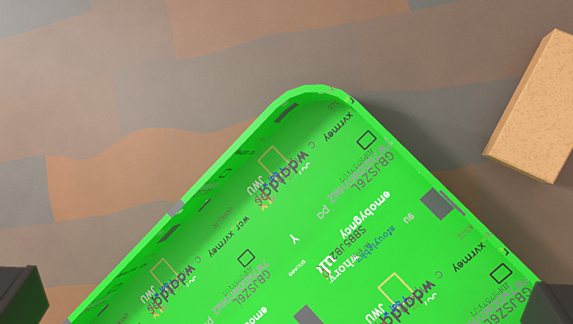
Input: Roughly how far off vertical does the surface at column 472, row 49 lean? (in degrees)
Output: 90
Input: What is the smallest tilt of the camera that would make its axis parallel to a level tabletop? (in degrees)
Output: 77
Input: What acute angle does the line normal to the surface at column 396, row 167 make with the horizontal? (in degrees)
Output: 90
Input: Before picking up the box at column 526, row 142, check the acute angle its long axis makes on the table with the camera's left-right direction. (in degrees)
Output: 64
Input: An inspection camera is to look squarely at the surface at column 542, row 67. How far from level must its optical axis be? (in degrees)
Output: 90
